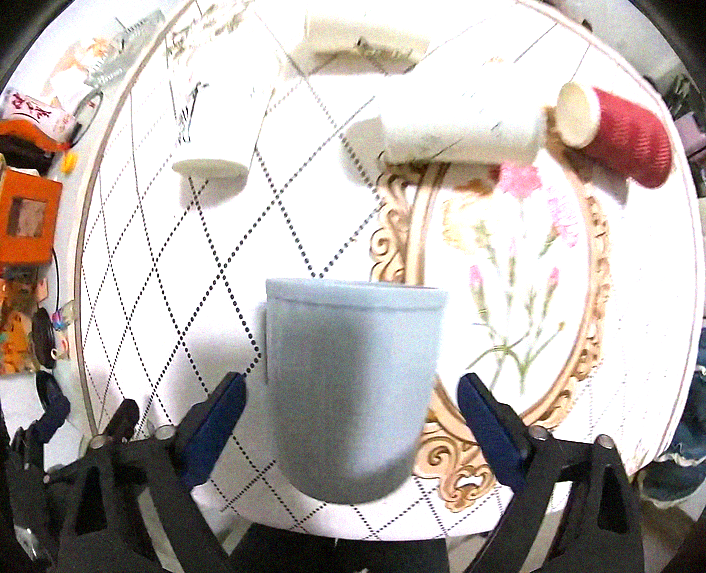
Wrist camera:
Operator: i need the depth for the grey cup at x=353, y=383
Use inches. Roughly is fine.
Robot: 3 inches
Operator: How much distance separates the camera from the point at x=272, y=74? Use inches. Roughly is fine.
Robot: 5 inches
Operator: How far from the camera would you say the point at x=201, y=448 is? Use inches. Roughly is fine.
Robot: 3 inches
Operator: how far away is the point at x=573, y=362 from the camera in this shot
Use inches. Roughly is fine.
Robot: 6 inches
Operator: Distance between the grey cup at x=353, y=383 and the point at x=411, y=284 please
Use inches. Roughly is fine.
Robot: 4 inches
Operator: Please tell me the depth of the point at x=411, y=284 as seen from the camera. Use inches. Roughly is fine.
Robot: 6 inches
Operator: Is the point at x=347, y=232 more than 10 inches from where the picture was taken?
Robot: no
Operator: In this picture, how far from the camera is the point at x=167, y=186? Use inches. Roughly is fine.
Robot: 7 inches
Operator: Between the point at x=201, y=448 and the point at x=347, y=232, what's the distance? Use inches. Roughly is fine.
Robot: 5 inches
